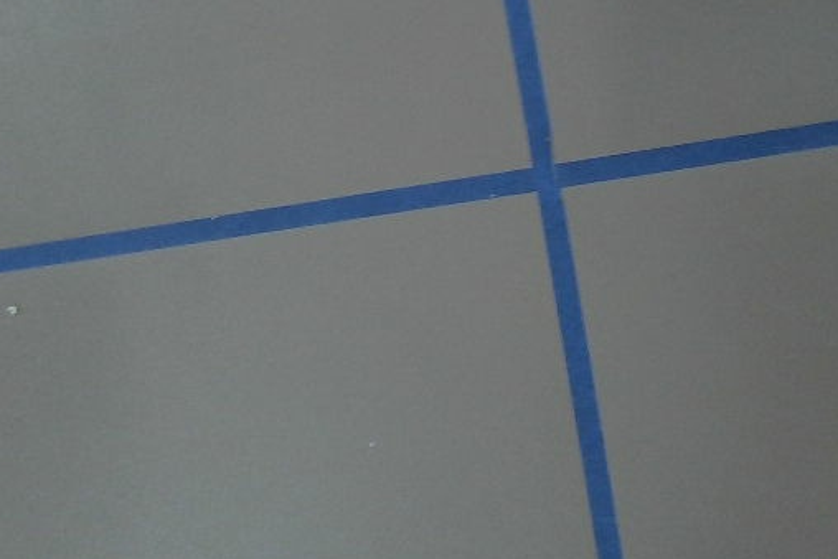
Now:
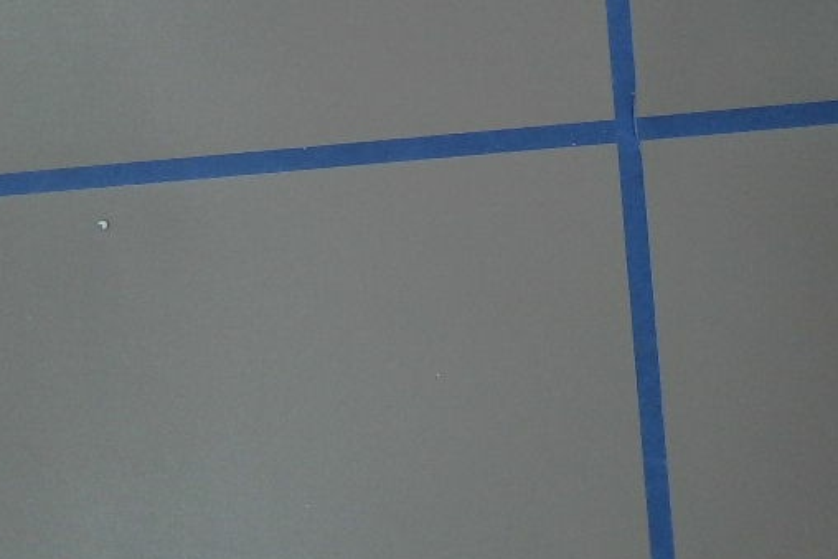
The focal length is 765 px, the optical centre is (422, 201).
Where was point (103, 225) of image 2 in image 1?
[12, 310]
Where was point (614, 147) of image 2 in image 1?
[534, 196]
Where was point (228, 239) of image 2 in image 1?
[141, 318]
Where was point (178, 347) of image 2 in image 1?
[98, 433]
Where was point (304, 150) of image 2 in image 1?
[213, 220]
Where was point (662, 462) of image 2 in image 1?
[607, 522]
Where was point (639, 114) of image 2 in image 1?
[556, 160]
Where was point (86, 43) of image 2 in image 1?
out of view
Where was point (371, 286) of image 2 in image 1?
[293, 357]
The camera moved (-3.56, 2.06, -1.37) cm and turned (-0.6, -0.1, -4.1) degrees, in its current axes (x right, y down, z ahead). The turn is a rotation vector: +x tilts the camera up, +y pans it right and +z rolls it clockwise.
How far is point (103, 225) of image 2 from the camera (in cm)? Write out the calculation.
Same point in image 1: (12, 310)
Lens distortion: small
Without the rotation = (12, 310) rotated by (0.6, 0.1, 4.1) degrees = (8, 272)
Disparity in x = 8 - 103 = -95 px
Pixels from centre = 8 - 422 = -414 px
Depth = (focal length × move right - pixels from centre × move ahead) / disparity = (765 × (-3.56) - (-414) × (-1.37)) / (-95) = (-2723.4 - 567.18) / (-95) = -3290.58 / (-95) = 34.6 cm
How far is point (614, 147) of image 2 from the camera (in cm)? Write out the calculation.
Same point in image 1: (534, 196)
Lens distortion: small
Without the rotation = (534, 196) rotated by (0.6, 0.1, 4.1) degrees = (536, 196)
Disparity in x = 536 - 614 = -78 px
Pixels from centre = 536 - 422 = 114 px
Depth = (focal length × move right - pixels from centre × move ahead) / disparity = (765 × (-3.56) - 114 × (-1.37)) / (-78) = (-2723.4 - (-156.18)) / (-78) = -2567.22 / (-78) = 32.9 cm
